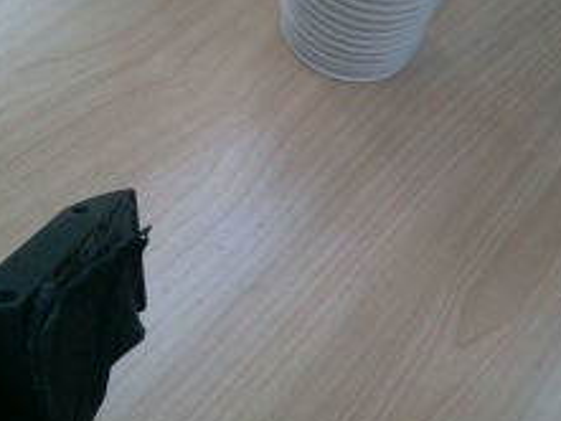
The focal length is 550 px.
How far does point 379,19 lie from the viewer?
0.236m

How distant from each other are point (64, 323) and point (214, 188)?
0.171 m

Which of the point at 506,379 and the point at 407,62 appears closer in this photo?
the point at 506,379

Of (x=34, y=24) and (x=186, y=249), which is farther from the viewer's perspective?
(x=34, y=24)

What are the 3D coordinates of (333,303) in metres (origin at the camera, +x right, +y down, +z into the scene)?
(0.022, 0.038, 0.225)

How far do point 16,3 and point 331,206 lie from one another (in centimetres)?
18.1

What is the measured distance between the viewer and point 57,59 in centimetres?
26.0

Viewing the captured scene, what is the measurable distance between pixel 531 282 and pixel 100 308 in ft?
0.690

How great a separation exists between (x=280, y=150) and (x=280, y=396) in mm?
108

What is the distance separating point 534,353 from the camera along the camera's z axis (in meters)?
0.225

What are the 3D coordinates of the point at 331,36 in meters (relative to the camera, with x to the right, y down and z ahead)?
(0.024, -0.080, 0.252)

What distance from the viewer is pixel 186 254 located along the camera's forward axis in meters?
0.227

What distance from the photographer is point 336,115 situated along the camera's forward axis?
264 millimetres

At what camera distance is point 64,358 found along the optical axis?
0.236 ft

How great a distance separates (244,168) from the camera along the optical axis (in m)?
0.247

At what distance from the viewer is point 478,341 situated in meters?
0.225

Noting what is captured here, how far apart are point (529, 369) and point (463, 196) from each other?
0.080m

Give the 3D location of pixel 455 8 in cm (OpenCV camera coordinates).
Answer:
(9.8, -11.3, 30.5)

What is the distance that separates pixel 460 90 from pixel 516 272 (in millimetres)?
99

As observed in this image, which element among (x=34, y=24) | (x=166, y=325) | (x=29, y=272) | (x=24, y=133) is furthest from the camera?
(x=34, y=24)

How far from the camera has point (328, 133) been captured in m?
0.260

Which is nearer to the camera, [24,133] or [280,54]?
[24,133]

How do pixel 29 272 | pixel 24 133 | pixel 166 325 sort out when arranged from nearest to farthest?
pixel 29 272 < pixel 166 325 < pixel 24 133
